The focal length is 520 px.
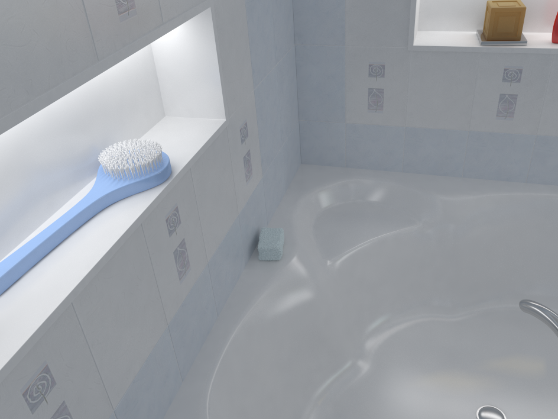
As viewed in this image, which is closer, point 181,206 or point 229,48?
point 181,206

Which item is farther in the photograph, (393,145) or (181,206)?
(393,145)

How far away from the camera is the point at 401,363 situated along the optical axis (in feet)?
6.48

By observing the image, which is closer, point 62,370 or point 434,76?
point 62,370

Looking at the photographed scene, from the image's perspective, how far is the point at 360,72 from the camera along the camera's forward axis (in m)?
2.12

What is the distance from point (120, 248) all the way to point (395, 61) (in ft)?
4.63

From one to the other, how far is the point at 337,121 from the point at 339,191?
31 cm

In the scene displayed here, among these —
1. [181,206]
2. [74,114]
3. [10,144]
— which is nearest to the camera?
[10,144]

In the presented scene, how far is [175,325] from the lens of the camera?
1.37 metres

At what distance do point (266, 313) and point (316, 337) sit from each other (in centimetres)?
26

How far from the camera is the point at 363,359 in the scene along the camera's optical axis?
1993 mm

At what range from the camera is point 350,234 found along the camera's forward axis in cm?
211

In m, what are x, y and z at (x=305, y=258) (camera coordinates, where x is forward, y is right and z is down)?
(1.91, 0.10, 0.18)

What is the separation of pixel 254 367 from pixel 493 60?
4.60 ft

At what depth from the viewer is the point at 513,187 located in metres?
2.15

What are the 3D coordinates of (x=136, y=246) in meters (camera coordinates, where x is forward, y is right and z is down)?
(1.14, -0.31, 0.08)

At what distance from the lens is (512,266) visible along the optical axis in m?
2.17

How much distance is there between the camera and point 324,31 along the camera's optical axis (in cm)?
207

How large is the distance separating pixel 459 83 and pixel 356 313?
98 centimetres

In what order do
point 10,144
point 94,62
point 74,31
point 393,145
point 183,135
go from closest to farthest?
point 74,31 < point 94,62 < point 10,144 < point 183,135 < point 393,145

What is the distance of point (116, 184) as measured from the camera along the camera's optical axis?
1.19 m

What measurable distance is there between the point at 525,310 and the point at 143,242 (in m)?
0.97

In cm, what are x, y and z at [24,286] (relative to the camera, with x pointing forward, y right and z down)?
(96, -47, 14)
